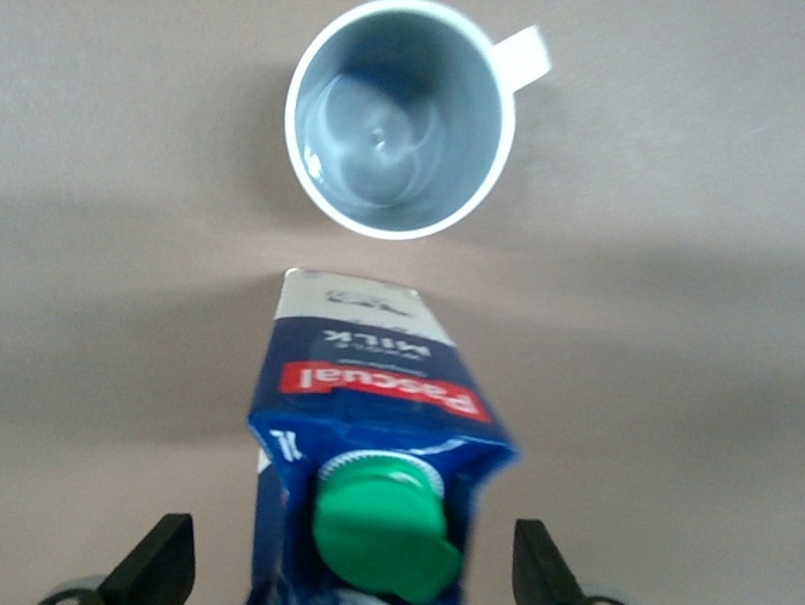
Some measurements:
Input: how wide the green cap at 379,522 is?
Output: about 0.032 metres
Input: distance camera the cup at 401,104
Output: about 0.280 metres
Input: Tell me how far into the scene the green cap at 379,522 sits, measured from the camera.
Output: about 0.132 metres
